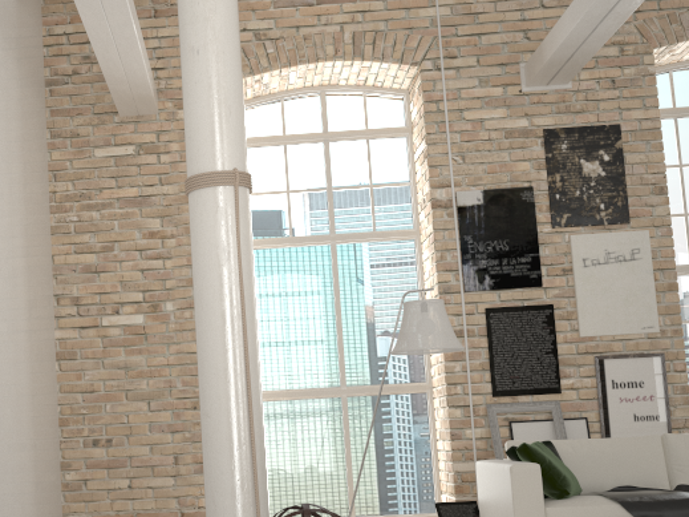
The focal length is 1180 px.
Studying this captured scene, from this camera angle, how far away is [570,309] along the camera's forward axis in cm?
941

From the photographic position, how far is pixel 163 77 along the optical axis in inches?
371

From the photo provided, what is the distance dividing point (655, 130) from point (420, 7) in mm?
2039

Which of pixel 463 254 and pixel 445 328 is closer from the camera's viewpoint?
pixel 445 328

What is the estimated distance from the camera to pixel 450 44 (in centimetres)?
964

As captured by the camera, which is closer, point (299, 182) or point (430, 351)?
point (430, 351)

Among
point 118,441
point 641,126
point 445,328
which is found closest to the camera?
point 445,328

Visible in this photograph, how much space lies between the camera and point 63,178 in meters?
9.23

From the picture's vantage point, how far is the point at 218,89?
4.53m

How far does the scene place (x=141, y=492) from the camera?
8918 millimetres

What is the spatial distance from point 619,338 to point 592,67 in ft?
6.94

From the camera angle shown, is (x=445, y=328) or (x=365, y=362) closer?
(x=445, y=328)

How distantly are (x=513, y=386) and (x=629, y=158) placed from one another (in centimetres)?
198

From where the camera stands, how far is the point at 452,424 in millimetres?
9200

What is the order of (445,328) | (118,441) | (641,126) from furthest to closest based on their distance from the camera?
(641,126), (118,441), (445,328)

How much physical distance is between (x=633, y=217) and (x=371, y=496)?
2990mm

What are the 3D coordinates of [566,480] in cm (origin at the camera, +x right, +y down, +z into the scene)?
(129, 132, 728)

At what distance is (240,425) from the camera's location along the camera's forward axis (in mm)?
4358

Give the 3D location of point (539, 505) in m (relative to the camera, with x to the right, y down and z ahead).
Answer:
(1.11, 1.43, 7.05)

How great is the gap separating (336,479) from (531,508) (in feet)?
9.67

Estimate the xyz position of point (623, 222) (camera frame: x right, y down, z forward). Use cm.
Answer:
(209, -27, 952)

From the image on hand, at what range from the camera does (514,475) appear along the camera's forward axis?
7071 mm

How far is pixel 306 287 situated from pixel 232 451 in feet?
18.5
